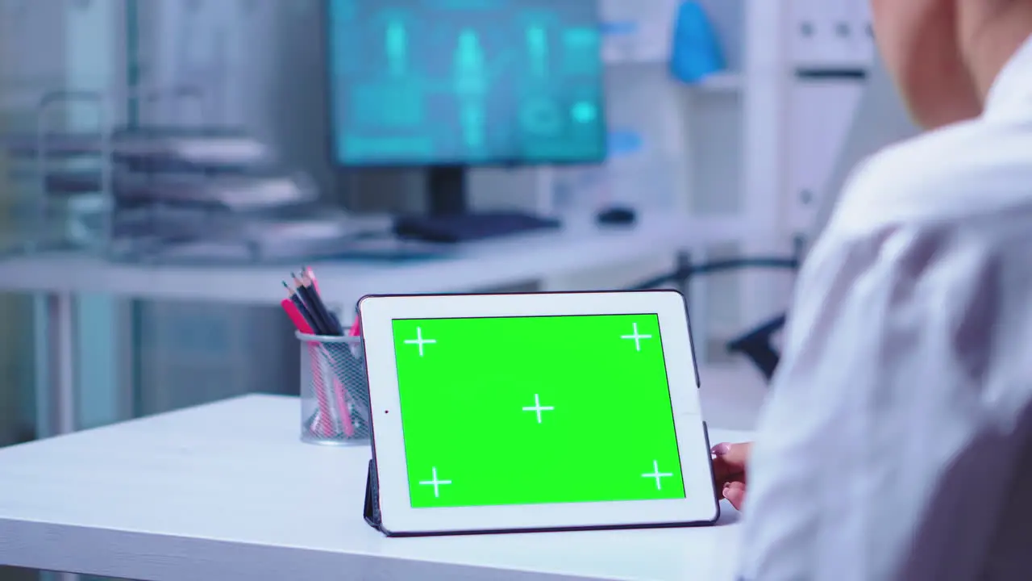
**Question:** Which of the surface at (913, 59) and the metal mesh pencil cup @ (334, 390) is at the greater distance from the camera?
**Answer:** the metal mesh pencil cup @ (334, 390)

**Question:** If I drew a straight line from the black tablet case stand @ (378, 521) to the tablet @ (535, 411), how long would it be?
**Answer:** 0.15 m

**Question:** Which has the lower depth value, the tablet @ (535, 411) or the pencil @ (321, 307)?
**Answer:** the tablet

